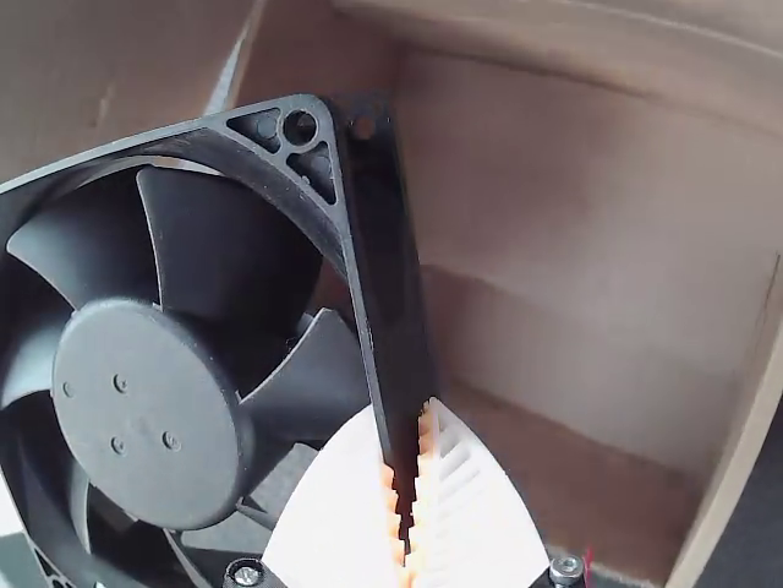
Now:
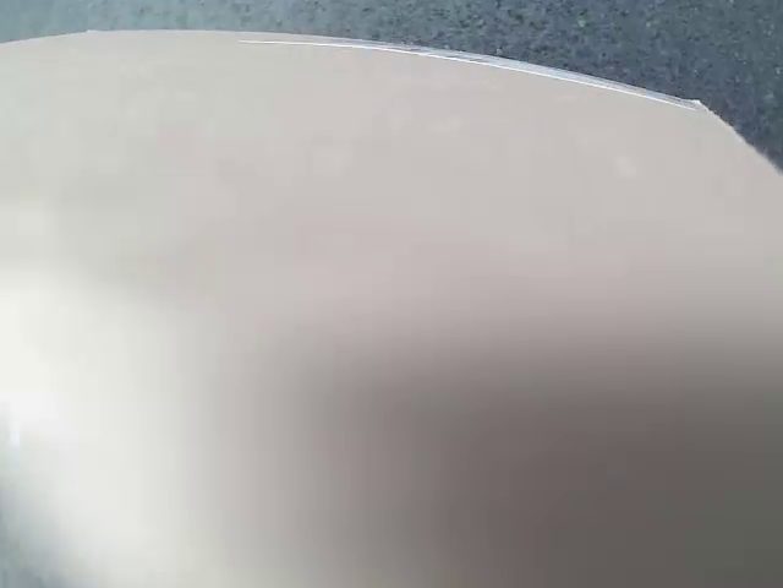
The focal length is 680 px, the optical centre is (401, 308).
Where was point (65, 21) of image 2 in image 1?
out of view
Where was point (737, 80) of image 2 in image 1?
out of view
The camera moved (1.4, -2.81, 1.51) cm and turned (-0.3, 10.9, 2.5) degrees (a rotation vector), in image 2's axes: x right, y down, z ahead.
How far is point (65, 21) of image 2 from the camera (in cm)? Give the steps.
Match in image 1: out of view, so can't triangulate
Depth ~ 28.5 cm
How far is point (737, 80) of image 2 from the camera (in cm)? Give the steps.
Match in image 1: out of view, so can't triangulate
Depth ~ 18.3 cm
